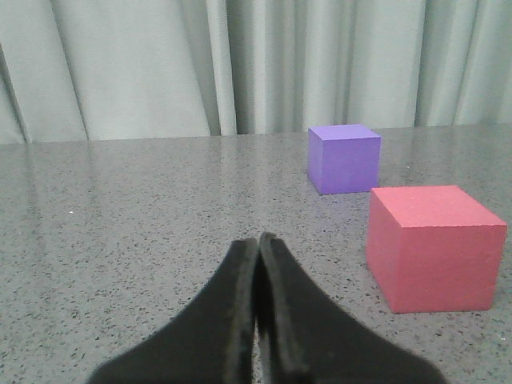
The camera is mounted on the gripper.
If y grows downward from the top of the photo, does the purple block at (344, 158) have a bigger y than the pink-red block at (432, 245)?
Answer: No
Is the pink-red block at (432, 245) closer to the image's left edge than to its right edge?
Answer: No
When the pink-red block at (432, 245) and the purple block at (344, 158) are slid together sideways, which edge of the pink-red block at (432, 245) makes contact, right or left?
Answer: Left
